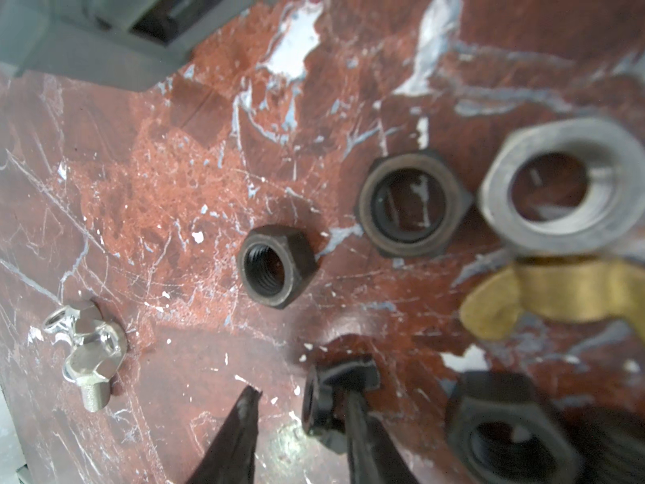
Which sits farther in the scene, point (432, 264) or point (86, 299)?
point (86, 299)

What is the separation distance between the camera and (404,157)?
0.06 m

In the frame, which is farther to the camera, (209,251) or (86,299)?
(86,299)

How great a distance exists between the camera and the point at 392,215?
0.08 metres

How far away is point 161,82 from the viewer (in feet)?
0.36

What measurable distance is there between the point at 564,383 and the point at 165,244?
0.490ft

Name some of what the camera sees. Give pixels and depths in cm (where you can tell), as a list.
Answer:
- black hexagonal nut (277, 266)
- small black winged nut (329, 398): 9.4 cm

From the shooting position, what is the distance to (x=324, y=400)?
0.09 m

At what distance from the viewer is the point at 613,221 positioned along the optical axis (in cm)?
5.3

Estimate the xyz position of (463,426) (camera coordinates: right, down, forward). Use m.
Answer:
(0.034, 0.042, 0.069)

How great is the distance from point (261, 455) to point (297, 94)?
0.471 ft

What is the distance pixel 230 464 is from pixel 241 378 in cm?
6.3

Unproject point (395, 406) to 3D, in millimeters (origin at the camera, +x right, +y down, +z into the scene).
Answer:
(23, 50, 91)

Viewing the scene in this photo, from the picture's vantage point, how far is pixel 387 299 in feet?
0.28

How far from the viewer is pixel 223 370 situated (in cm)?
12.5

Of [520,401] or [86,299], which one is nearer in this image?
[520,401]

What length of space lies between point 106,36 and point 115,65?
16 mm

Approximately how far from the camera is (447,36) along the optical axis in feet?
0.22
